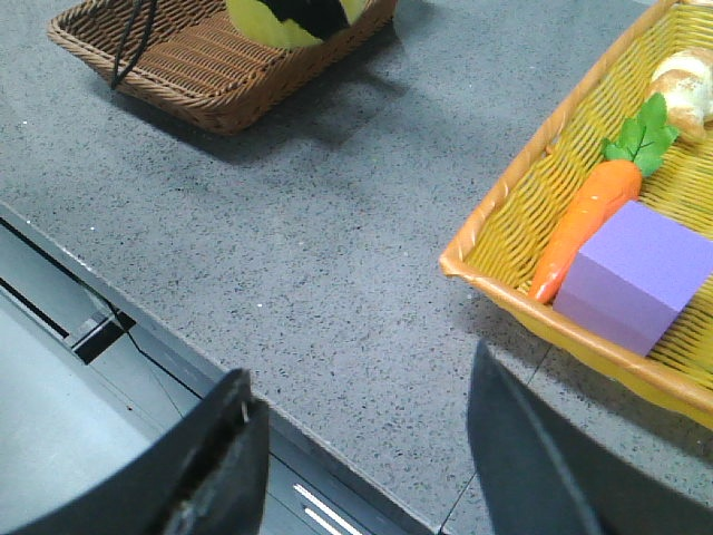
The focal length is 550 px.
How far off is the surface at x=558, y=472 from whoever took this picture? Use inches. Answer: Roughly 2.9 in.
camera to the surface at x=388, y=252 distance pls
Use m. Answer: 0.413 m.
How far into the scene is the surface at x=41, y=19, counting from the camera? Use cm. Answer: 68.0 cm.
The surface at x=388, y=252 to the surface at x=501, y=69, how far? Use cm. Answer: Roughly 27.6 cm in a straight line.
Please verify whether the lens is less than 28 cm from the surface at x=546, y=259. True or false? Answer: False
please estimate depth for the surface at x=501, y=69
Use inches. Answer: It's 22.4 in away.
